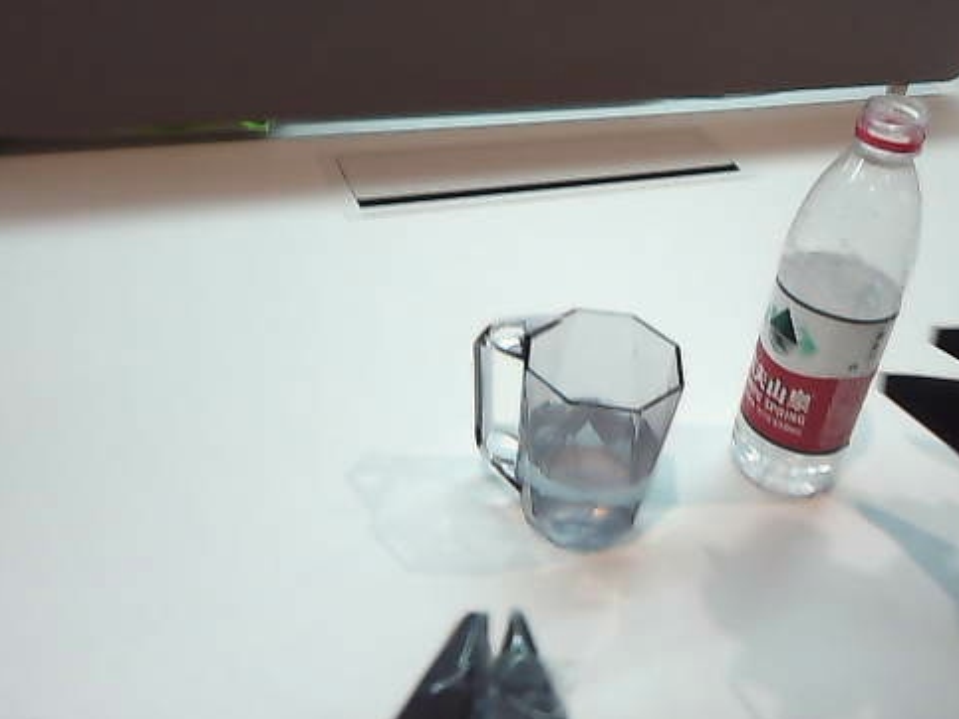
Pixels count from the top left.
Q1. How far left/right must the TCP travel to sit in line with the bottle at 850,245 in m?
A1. About 0.139 m right, I think.

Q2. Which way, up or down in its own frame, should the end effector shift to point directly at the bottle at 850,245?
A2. It's down in the gripper's frame.

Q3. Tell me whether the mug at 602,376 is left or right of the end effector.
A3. The answer is right.

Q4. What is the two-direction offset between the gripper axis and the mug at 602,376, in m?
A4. The gripper should go 0.017 m right and 0.193 m down.

